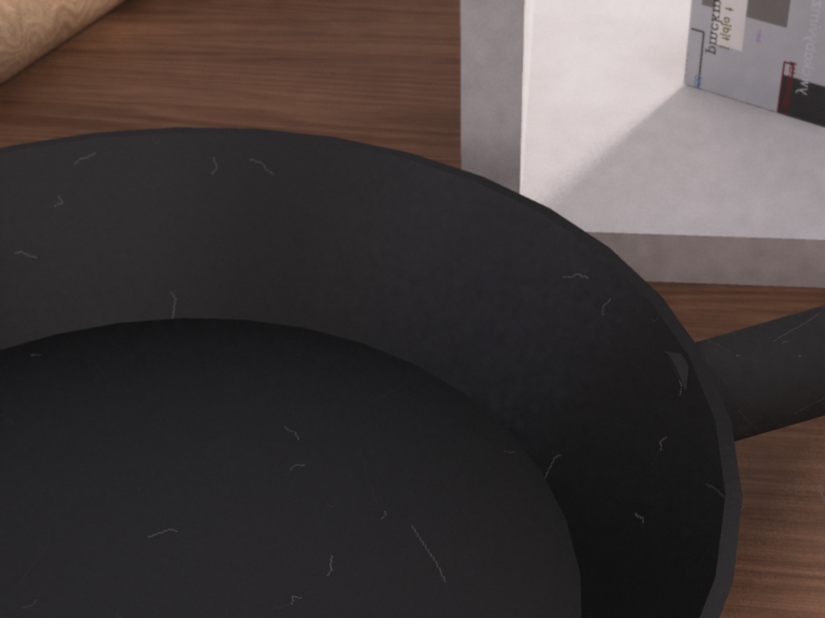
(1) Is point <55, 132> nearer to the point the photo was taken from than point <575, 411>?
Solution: No.
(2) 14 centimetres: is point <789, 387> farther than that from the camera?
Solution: Yes.
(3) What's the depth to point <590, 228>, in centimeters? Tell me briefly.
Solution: Roughly 39.3 centimetres.
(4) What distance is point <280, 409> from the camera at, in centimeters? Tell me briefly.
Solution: Roughly 35.3 centimetres.
